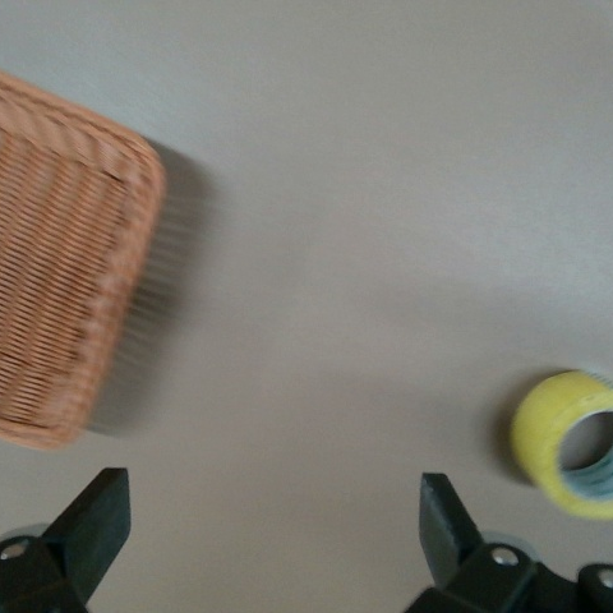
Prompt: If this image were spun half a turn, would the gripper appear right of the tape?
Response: yes

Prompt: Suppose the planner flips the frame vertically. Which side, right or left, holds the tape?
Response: right

